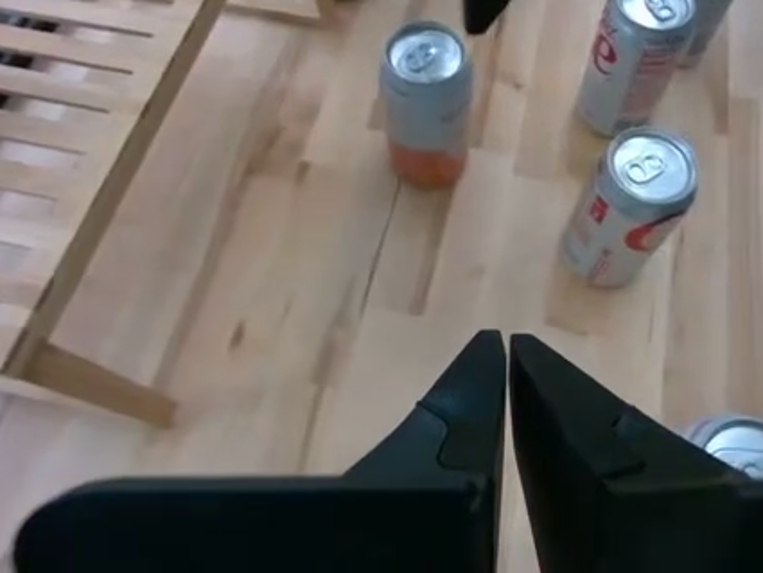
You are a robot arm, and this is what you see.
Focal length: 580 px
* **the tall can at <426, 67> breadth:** 5.7 centimeters.
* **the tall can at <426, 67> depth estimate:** 37.4 centimeters.
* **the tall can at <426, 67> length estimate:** 12.5 centimeters.
